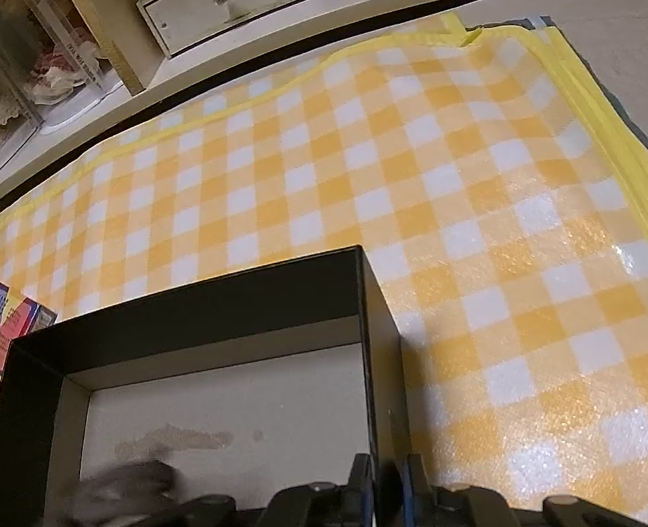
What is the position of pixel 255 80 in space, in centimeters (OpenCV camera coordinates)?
(-5.8, -14.9, 38.0)

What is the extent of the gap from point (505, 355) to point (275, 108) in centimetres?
23.9

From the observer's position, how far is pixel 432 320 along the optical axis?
0.712 ft

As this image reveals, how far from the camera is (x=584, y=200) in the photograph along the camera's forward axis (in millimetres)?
216

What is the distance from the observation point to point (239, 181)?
315mm

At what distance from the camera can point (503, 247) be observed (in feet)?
0.728

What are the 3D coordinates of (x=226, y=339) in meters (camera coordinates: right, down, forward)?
(-0.045, 0.033, 0.219)

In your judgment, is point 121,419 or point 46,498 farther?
point 121,419

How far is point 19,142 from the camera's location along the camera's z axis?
56.0 centimetres

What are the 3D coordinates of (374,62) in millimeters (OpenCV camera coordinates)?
(30, -138, 317)

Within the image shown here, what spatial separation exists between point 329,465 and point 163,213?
20.8 centimetres

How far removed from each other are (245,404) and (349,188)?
0.432 feet

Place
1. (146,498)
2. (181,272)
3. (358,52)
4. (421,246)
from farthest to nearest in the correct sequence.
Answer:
(358,52) → (181,272) → (421,246) → (146,498)

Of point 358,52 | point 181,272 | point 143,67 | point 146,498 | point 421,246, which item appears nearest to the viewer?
point 146,498

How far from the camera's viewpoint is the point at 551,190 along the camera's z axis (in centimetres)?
22.6

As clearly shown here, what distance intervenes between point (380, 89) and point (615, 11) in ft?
0.812

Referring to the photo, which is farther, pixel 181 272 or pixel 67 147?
pixel 67 147

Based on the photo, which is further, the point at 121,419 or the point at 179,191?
the point at 179,191

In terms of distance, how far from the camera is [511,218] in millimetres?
228

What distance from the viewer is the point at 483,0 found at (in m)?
0.388

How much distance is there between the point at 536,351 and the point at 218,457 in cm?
15.2

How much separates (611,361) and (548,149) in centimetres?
12.3

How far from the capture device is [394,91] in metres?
0.298
